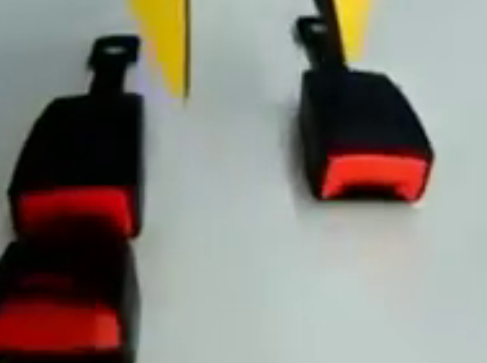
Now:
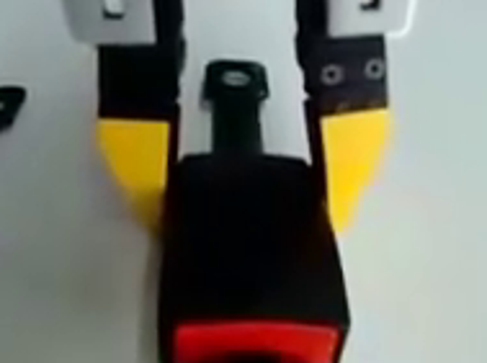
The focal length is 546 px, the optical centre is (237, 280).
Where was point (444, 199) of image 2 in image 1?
[463, 107]
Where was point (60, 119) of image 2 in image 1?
hidden
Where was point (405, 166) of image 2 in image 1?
[432, 86]
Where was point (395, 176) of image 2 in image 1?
[427, 92]
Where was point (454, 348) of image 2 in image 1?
out of view
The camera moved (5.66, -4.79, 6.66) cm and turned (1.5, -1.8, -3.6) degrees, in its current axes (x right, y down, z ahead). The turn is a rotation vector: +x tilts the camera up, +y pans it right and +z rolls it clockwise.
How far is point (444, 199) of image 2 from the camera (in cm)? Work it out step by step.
In image 1: (463, 107)
Lens distortion: too large to triangulate
Depth by eye ≈ 20.2 cm
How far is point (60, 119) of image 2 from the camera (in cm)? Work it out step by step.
In image 1: hidden, so can't triangulate
Depth by eye ≈ 22.0 cm
